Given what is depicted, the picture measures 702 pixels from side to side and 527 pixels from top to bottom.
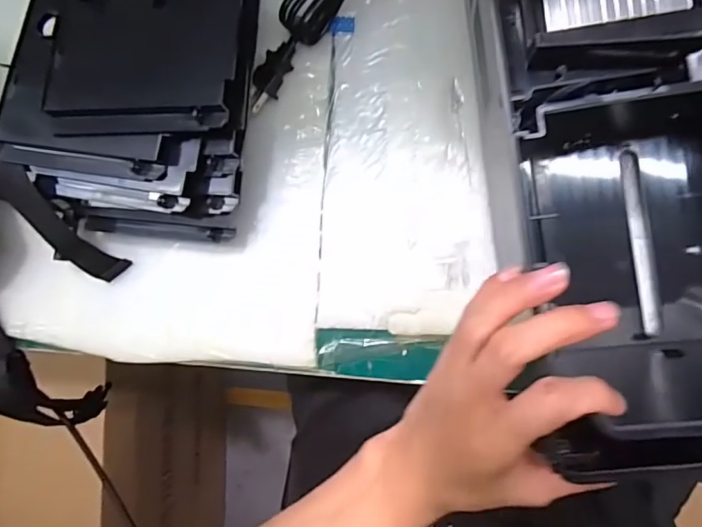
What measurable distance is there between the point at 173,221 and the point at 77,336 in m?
0.136

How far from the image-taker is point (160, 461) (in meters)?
0.911

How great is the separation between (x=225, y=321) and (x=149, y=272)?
0.070 m

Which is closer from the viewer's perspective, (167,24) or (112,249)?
(167,24)

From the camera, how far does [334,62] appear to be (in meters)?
0.359

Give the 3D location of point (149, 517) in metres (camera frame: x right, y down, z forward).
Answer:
(-0.331, 0.416, 0.899)

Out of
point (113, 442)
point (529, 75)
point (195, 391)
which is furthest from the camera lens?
point (195, 391)

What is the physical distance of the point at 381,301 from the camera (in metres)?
0.371

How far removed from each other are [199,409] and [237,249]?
2.531ft

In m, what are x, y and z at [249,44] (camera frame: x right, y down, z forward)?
(-0.069, -0.150, 0.328)

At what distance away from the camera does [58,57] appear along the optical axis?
32.2 cm

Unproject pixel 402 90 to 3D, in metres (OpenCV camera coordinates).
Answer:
(0.039, -0.129, 0.355)

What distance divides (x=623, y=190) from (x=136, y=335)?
1.230 ft

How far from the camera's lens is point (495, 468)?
234mm

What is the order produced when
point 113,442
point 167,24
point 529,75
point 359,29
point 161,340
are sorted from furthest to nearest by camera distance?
point 113,442, point 161,340, point 359,29, point 167,24, point 529,75

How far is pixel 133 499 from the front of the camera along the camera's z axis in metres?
0.852

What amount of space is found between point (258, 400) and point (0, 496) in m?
0.536

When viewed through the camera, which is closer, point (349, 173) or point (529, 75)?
point (529, 75)

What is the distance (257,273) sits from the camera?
0.386 meters

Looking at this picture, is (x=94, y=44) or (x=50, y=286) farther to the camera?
(x=50, y=286)

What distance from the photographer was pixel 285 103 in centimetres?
36.4

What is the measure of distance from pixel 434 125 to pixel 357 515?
0.253m

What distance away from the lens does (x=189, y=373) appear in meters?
0.996
